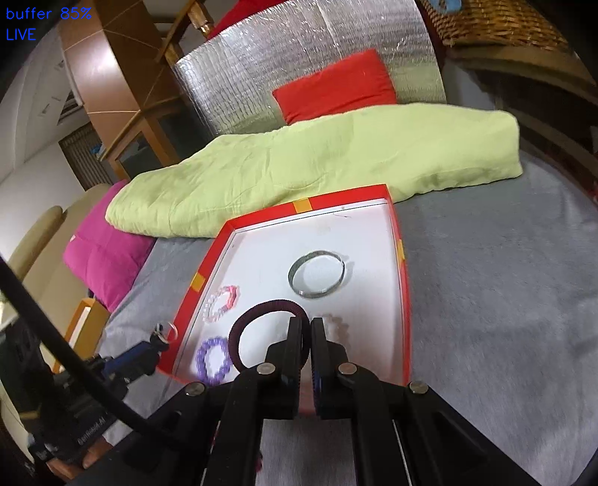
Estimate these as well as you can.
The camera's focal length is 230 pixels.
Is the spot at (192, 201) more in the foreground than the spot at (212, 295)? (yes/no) no
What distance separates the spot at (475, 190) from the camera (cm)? From the viewpoint of this photo, the spot at (475, 190) is 25.0 cm away.
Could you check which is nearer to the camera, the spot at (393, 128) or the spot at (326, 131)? In this photo, of the spot at (393, 128) and the spot at (326, 131), the one closer to the camera is the spot at (393, 128).
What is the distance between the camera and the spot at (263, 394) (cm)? The image puts the spot at (263, 394) at a depth of 7.0 cm.
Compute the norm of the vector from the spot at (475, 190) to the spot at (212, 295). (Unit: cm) Between the spot at (475, 190) and the spot at (212, 295), the distance is 40.6 cm.
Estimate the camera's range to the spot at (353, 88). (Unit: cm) In this image, the depth of the spot at (353, 88) is roughly 55.9 cm.
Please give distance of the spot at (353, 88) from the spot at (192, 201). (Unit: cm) The vector from the spot at (353, 88) to the spot at (192, 201) has a length of 60.0 cm.
